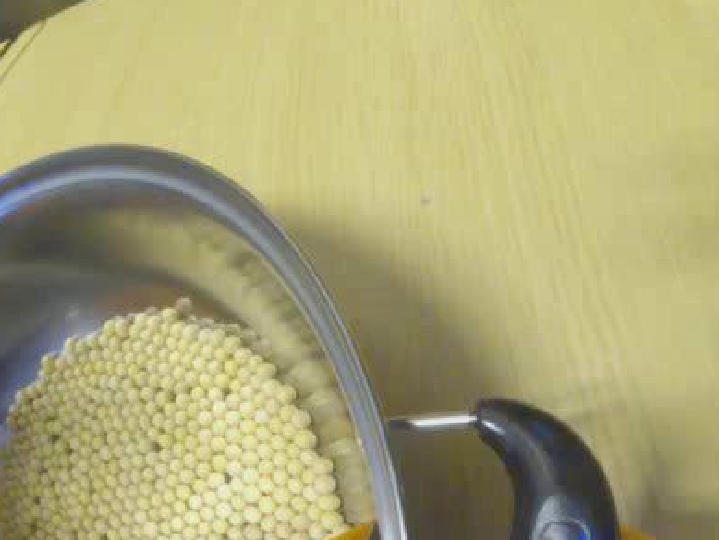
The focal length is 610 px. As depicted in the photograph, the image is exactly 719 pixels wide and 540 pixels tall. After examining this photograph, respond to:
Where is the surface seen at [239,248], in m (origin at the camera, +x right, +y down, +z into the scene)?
(-0.036, -0.007, 0.172)

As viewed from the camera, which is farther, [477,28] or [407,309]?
[477,28]

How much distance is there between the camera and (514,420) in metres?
0.120

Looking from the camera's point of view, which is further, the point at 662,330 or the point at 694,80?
the point at 694,80

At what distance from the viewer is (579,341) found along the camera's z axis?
0.191 metres

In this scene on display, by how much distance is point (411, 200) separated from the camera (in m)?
0.243

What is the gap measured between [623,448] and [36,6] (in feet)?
2.115

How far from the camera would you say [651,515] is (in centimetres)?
15.4

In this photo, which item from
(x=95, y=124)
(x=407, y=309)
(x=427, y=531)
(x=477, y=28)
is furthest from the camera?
(x=95, y=124)

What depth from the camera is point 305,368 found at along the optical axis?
193 mm

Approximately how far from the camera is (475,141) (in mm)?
250

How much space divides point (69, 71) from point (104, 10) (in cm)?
9.7

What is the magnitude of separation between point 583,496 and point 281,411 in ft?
0.394

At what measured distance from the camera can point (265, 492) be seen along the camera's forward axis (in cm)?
18.9

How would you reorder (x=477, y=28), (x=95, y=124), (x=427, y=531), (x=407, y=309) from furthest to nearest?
(x=95, y=124) > (x=477, y=28) > (x=407, y=309) > (x=427, y=531)

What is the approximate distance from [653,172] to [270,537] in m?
0.213

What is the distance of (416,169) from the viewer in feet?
0.823

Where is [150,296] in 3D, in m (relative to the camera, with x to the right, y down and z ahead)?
(-0.086, 0.012, 0.232)

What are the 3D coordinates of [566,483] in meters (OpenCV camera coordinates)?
(0.040, 0.048, 0.105)

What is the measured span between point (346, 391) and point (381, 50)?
0.240 meters

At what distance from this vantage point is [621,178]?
0.715 ft

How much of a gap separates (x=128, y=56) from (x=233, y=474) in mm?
346

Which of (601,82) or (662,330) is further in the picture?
(601,82)
